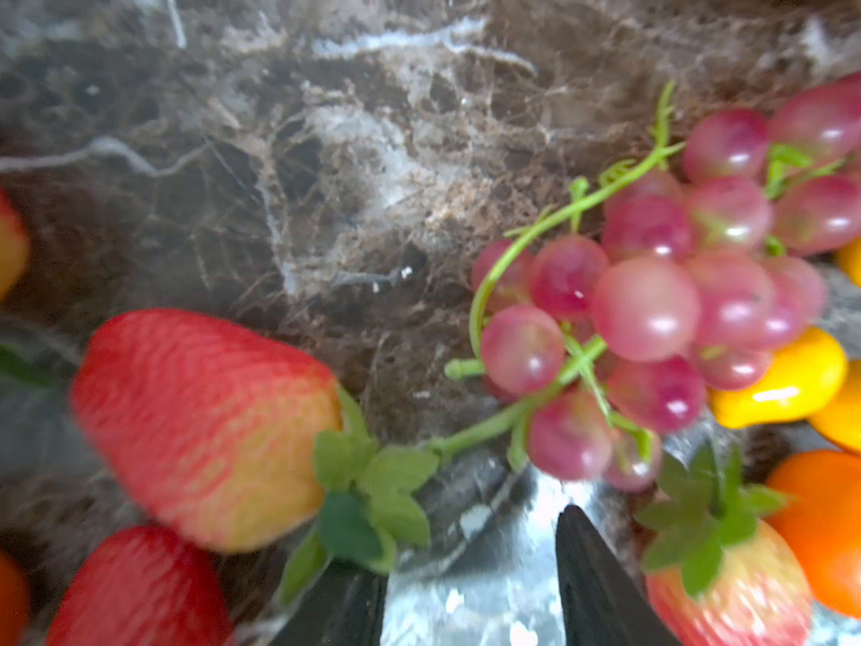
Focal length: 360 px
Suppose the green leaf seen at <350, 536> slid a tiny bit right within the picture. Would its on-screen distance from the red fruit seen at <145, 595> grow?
Yes
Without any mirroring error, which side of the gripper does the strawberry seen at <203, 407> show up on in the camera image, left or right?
Left
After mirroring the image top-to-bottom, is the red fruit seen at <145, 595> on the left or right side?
Left
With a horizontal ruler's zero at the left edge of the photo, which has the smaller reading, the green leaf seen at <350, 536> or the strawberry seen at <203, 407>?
The strawberry
